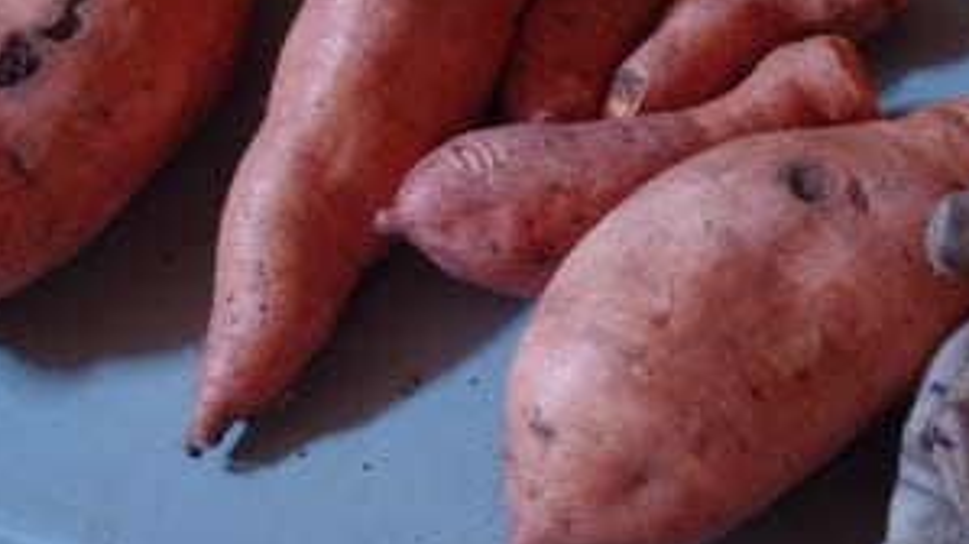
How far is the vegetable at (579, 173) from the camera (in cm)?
63.1
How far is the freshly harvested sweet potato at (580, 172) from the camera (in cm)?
63.1
